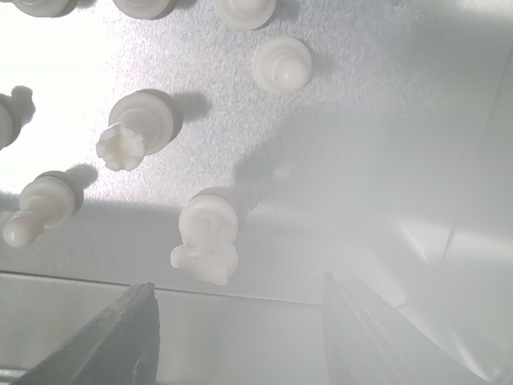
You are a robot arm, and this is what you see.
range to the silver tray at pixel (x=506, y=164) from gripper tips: 3.2 inches
